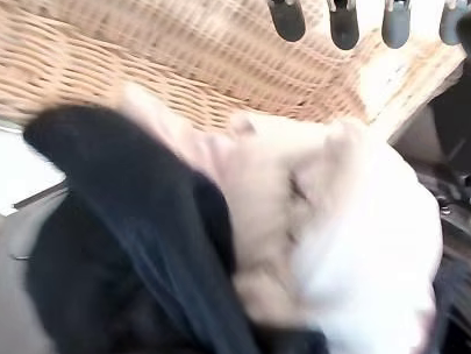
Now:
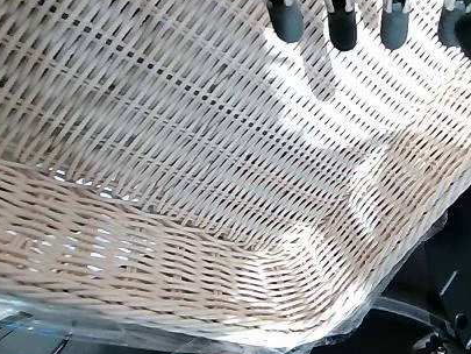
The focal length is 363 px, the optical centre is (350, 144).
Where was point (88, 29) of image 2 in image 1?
out of view
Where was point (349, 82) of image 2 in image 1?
out of view
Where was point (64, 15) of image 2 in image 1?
out of view
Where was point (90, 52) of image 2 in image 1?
out of view
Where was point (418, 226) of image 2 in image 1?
[433, 71]
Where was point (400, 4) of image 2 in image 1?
on the gripper
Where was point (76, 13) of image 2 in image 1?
out of view
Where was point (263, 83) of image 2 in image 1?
out of view
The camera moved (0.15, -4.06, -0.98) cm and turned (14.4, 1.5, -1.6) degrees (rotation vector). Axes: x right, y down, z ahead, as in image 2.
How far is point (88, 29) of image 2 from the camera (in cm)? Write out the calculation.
In image 1: out of view, so can't triangulate
Estimated depth ≈ 18.0 cm
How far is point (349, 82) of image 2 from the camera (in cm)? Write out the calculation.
In image 1: out of view, so can't triangulate
Estimated depth ≈ 24.2 cm
